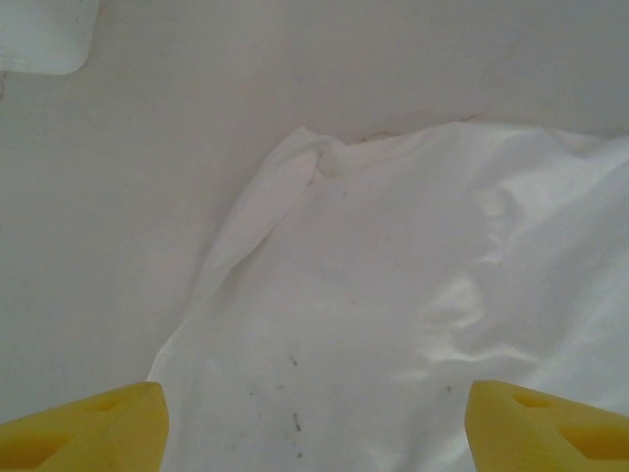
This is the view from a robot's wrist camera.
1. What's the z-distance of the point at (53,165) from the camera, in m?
0.241 m
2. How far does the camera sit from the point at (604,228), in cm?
23.4 cm
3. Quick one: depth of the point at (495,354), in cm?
22.2 cm
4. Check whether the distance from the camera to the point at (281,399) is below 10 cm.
no
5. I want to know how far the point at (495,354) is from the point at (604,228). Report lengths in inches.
3.6 in
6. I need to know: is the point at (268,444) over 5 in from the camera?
yes
